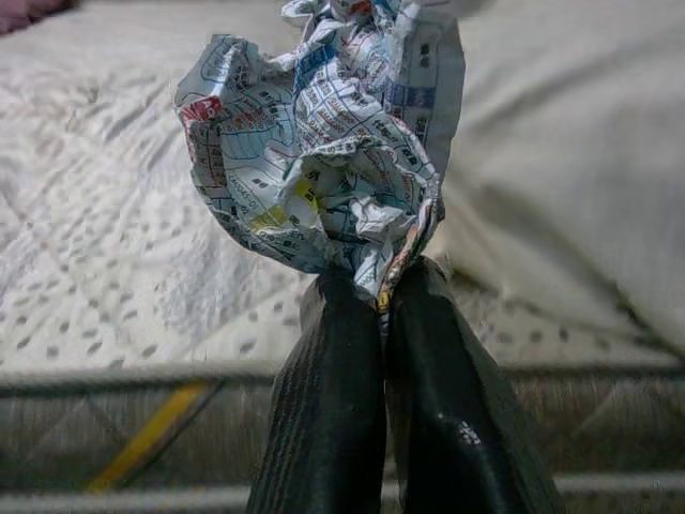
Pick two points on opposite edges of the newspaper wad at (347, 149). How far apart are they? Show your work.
Physical size ~ 6.1 cm
Opposite edges: (183, 124), (445, 164)
Size in the image = sqrt((445 - 183)**2 + (164 - 124)**2) = 265 px
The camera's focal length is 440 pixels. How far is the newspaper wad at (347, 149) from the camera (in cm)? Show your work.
Distance from the camera = focal length * physical size / size in the image = 440 * 6.1 / 265 = 10.1 cm
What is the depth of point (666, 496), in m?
0.247
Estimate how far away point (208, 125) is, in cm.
10.1
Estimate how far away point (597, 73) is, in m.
0.215
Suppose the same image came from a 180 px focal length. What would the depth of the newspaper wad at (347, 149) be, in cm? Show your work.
Distance from the camera = focal length * physical size / size in the image = 180 * 6.1 / 265 = 4.1 cm
